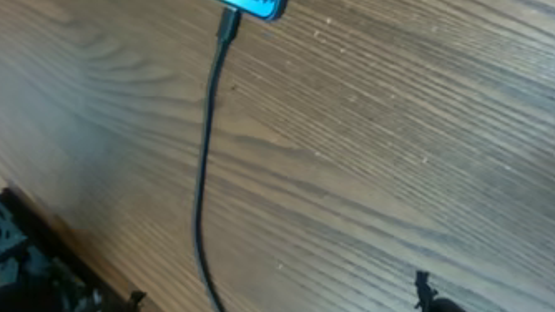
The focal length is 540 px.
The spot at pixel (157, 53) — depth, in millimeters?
407 millimeters
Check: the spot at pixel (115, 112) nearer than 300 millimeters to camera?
No
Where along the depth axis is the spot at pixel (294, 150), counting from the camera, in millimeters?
343 millimeters
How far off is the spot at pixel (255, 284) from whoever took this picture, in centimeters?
37.8 centimeters
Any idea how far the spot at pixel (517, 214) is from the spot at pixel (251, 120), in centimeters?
17.3 centimeters
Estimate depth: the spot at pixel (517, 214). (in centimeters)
26.8 centimeters
